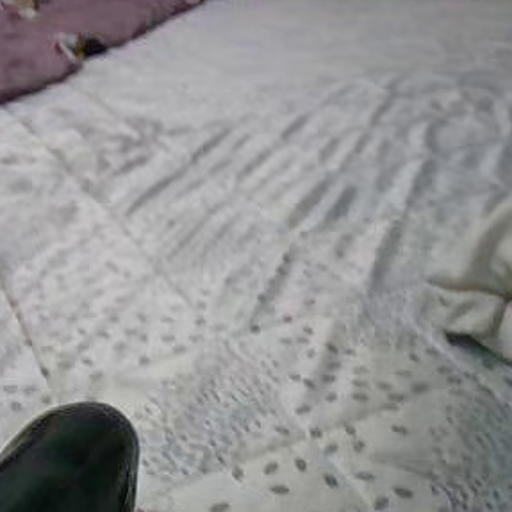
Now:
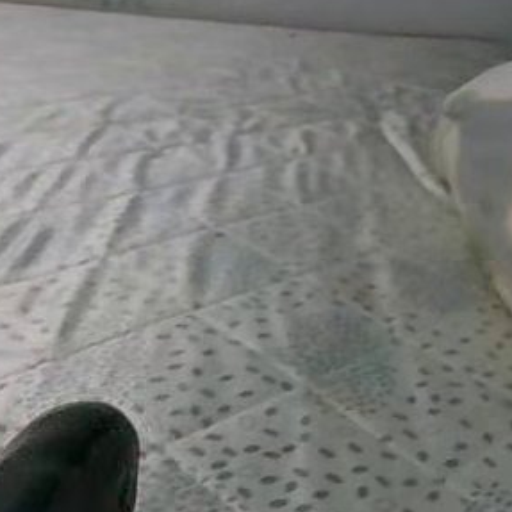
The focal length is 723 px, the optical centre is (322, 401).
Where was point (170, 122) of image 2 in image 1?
[452, 93]
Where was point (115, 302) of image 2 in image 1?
[419, 250]
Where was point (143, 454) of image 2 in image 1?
[458, 379]
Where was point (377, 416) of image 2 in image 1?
out of view
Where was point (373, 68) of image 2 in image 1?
out of view
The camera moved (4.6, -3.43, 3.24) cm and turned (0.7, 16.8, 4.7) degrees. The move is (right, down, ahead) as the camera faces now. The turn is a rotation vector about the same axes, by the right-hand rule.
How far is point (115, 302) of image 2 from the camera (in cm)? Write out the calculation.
In image 1: (419, 250)
Lens distortion: small
Without the rotation = (419, 250) rotated by (-0.7, -16.8, -4.7) degrees = (193, 260)
Disparity in x = 193 - 115 = 78 px
Pixels from centre = 193 - 322 = -129 px
Depth = (focal length × move right - pixels from centre × move ahead) / disparity = (723 × 4.6 - (-129) × 3.24) / 78 = (3325.8 - (-417.96)) / 78 = 3743.76 / 78 = 48.0 cm
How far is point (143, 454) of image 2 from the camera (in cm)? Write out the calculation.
In image 1: (458, 379)
Lens distortion: small
Without the rotation = (458, 379) rotated by (-0.7, -16.8, -4.7) degrees = (242, 386)
Disparity in x = 242 - 143 = 99 px
Pixels from centre = 242 - 322 = -80 px
Depth = (focal length × move right - pixels from centre × move ahead) / disparity = (723 × 4.6 - (-80) × 3.24) / 99 = (3325.8 - (-259.2)) / 99 = 3585 / 99 = 36.2 cm
